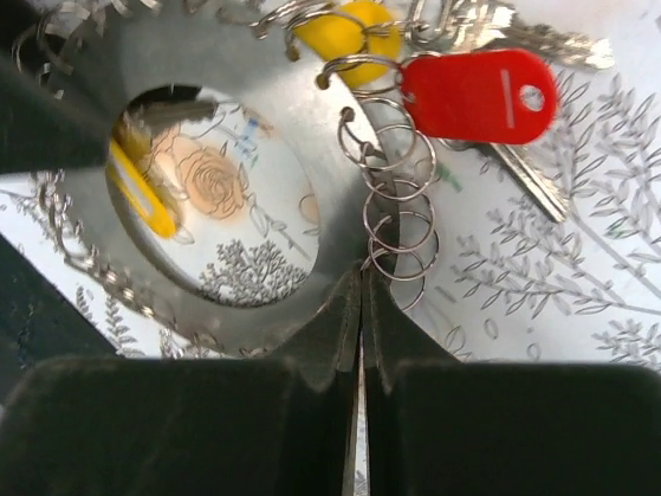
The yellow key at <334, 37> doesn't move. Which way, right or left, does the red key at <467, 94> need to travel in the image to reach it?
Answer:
Left.
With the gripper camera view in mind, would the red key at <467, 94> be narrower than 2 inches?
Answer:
Yep.
